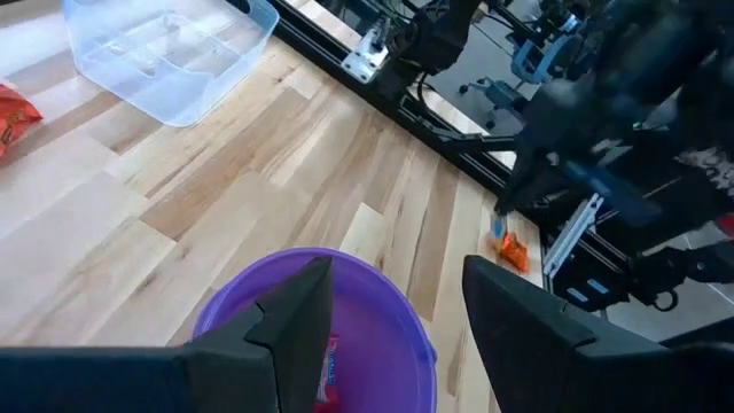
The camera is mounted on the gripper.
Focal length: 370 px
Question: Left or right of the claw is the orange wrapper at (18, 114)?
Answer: left

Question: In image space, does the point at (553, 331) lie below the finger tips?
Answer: yes

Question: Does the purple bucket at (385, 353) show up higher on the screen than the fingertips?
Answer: no

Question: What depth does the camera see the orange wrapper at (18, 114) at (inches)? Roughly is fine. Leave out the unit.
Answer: 12

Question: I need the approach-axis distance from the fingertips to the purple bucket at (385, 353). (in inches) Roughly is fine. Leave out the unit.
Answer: 5

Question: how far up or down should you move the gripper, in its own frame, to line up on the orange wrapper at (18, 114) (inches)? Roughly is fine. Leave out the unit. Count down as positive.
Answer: -1

